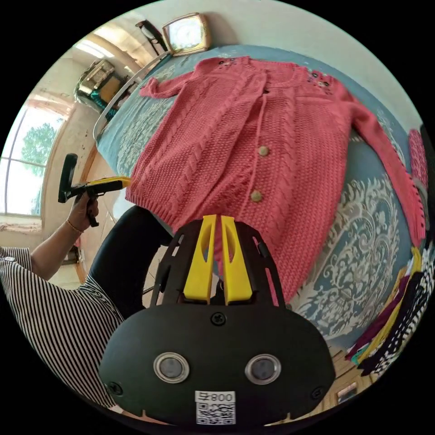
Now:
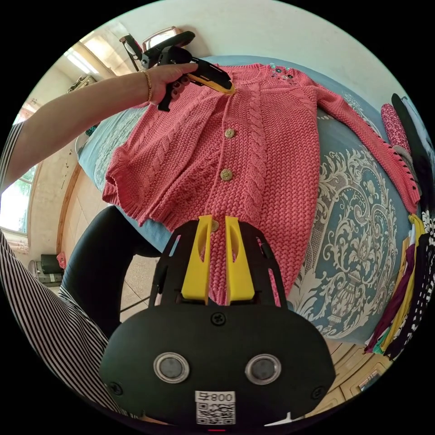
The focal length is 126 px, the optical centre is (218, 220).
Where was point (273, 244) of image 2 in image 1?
[286, 263]
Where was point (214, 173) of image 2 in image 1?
[244, 191]
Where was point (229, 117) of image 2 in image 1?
[263, 131]
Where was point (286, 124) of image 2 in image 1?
[317, 147]
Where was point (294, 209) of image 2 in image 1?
[309, 236]
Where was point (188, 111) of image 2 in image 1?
[220, 114]
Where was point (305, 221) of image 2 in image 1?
[315, 247]
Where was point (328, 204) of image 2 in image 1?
[339, 231]
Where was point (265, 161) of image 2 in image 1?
[292, 189]
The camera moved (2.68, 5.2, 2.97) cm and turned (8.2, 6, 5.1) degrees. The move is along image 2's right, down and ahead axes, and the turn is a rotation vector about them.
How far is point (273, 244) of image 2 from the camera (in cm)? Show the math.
Same point in image 1: (286, 263)
Lens distortion: too large to triangulate
Estimated depth: about 14.6 cm
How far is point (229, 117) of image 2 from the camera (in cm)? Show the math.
Same point in image 1: (263, 131)
Lens distortion: too large to triangulate
Estimated depth: about 19.5 cm
